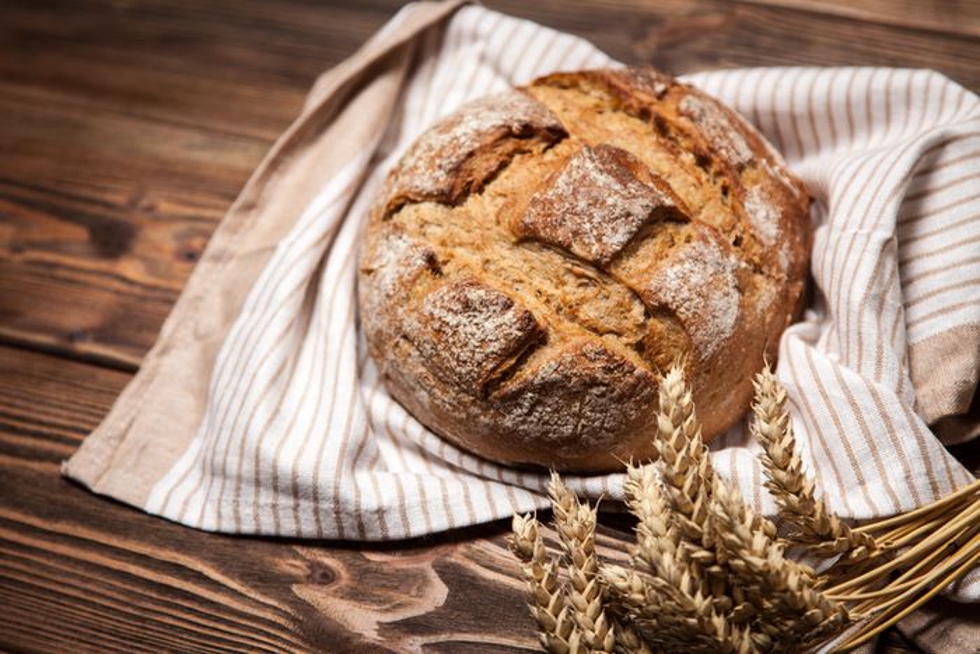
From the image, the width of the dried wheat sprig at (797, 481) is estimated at 0.015 m.
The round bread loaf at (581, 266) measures 0.214 m across.
